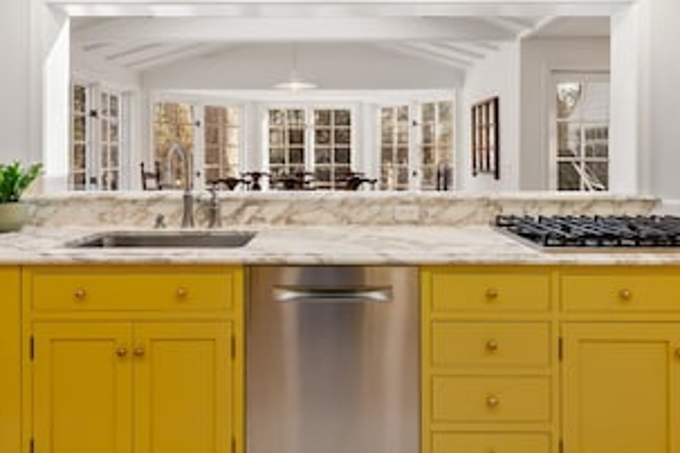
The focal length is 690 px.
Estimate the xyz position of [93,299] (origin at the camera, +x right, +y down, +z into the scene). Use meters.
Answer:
(-0.80, 0.23, 2.29)

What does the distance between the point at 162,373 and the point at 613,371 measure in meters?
1.46

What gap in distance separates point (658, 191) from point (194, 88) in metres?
6.02

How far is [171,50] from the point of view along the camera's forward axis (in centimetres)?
742

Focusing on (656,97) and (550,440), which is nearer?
(550,440)

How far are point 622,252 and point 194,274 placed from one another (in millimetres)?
1404

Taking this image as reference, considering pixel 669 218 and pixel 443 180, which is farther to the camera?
pixel 443 180

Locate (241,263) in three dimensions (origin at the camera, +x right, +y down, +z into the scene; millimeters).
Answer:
(-319, 112, 2270)

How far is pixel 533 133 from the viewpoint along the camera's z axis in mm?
5390

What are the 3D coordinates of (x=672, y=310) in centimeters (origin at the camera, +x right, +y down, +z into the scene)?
(107, 26, 228)

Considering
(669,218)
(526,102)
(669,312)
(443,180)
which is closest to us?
(669,312)

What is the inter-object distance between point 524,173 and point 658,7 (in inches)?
99.8

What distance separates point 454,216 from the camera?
3042mm

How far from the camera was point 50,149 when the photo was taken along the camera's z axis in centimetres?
308

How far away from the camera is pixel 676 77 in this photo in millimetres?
2990

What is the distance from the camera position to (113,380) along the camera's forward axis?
7.60ft

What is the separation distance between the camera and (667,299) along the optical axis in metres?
2.27

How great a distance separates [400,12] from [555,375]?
1675 millimetres

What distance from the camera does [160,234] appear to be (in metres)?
2.93

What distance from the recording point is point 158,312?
7.54 feet

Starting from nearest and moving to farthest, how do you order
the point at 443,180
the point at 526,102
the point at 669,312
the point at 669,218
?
1. the point at 669,312
2. the point at 669,218
3. the point at 526,102
4. the point at 443,180

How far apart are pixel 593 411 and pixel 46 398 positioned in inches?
70.1

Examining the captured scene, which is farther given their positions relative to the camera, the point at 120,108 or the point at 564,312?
the point at 120,108
